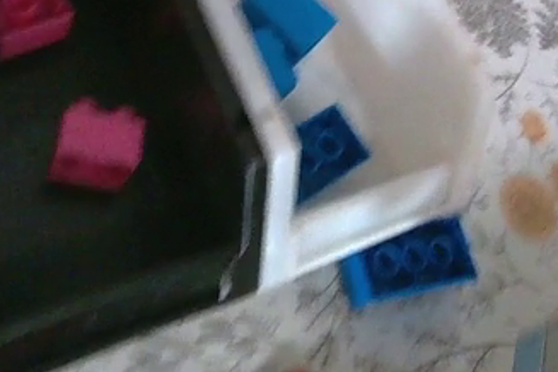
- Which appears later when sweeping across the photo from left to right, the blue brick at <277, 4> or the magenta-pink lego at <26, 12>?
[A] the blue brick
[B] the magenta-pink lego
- A
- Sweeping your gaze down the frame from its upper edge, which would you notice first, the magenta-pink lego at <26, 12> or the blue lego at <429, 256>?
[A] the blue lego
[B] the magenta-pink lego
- B
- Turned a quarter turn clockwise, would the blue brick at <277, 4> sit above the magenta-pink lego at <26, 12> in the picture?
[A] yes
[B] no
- B
